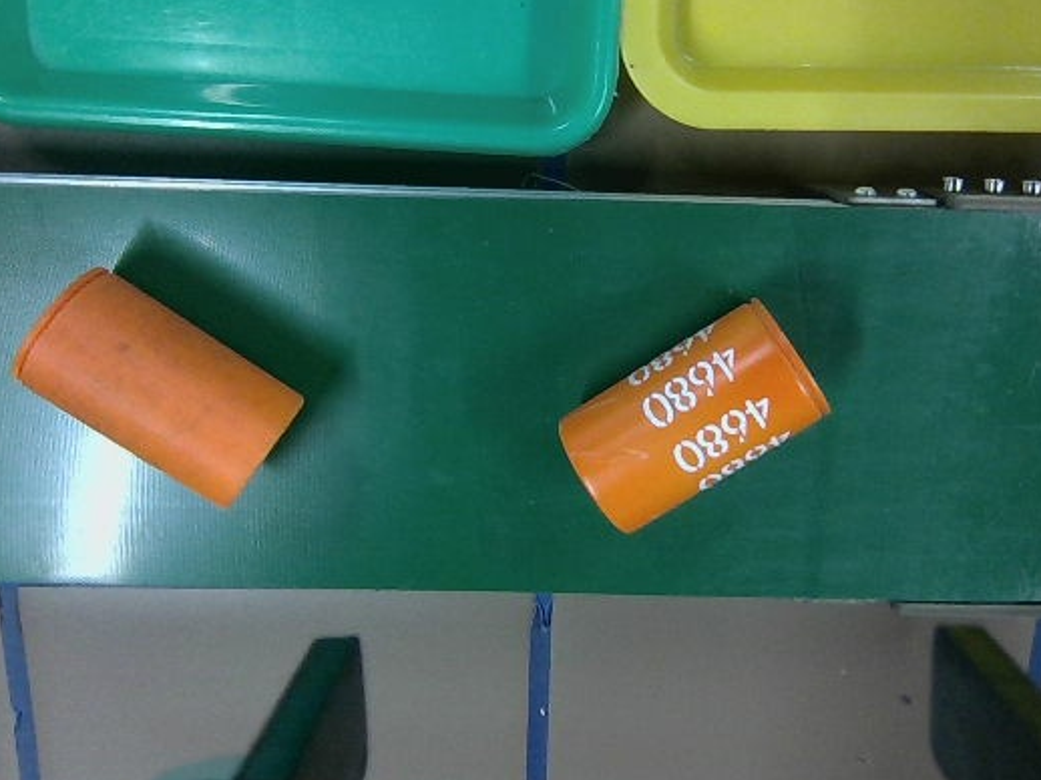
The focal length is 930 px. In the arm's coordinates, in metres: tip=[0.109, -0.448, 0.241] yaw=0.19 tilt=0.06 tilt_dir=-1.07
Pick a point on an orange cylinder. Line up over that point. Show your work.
Orange cylinder: at (107, 354)
Going straight down, the gripper lands at: (599, 403)
Offset right in the picture ≈ -0.161 m
Offset up in the picture ≈ 0.023 m
Picture right, in the arm's axes = (cos(yaw), sin(yaw)) = (cos(0.19), sin(0.19)) = (0.982, 0.189)
Picture up, in the arm's axes = (-sin(yaw), cos(yaw)) = (-0.189, 0.982)
Move = offset right · picture right + offset up · picture up = -0.161 · (0.982, 0.189) + 0.023 · (-0.189, 0.982) = (-0.162, -0.008) m
New position = tip + move = (0.109, -0.448) + (-0.162, -0.008) = (-0.053, -0.456) m
Length of the move = √((-0.162)² + (-0.008)²) = 0.162 m
Lined up before the move (within 0.02 m)? 0.162 ≥ 0.02, so no
